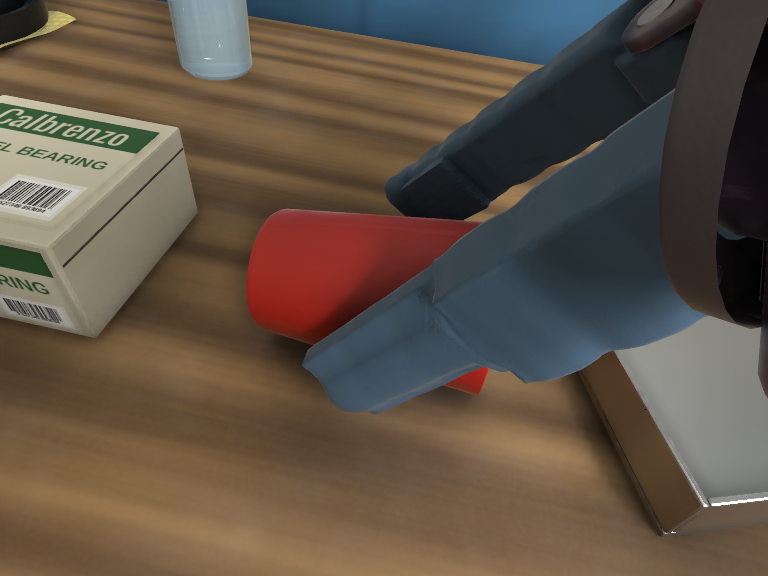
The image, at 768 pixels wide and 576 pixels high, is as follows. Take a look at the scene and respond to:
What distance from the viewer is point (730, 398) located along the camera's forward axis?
0.221 meters

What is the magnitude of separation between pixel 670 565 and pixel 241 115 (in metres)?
0.378

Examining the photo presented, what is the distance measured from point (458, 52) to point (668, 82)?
0.427 m

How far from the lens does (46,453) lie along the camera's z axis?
0.179 meters

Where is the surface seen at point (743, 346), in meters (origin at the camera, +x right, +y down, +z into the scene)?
(0.184, 0.030, 0.245)

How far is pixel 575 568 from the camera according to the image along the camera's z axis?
0.168 meters

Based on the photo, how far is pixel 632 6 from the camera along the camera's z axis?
14.8cm

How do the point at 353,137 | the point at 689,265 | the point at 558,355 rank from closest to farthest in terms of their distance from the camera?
1. the point at 689,265
2. the point at 558,355
3. the point at 353,137

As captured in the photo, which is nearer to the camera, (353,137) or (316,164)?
(316,164)

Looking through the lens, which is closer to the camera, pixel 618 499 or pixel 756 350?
pixel 618 499

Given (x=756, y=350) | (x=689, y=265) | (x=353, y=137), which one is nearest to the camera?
(x=689, y=265)

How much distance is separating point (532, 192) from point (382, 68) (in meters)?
0.407

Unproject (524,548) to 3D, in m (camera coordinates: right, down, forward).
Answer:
(0.050, 0.093, 0.171)

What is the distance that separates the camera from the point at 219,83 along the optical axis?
1.354 ft

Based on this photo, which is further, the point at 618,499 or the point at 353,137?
the point at 353,137

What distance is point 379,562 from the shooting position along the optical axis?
164mm

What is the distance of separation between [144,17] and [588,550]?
60.3cm

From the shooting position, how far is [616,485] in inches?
7.52

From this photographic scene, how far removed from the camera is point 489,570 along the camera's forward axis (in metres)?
0.165

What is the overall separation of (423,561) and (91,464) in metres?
0.126

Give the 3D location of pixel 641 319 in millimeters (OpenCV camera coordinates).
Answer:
(56, 7, 105)

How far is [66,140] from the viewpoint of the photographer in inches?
9.00

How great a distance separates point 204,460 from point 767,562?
0.212 m
